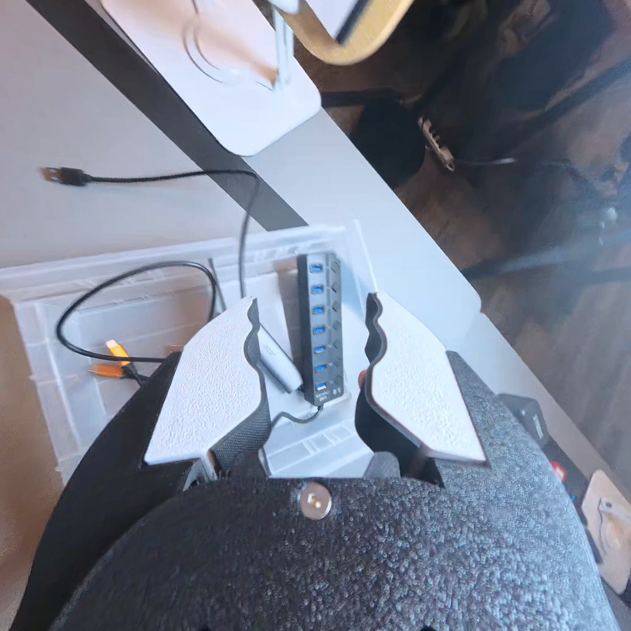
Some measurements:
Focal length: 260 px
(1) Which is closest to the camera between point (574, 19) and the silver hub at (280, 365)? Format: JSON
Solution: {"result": "silver hub at (280, 365)"}
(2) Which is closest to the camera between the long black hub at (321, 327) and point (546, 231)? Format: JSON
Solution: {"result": "long black hub at (321, 327)"}
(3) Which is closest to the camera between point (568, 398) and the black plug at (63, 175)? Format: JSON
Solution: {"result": "black plug at (63, 175)"}
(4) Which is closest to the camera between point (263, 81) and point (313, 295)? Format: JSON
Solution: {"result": "point (313, 295)"}
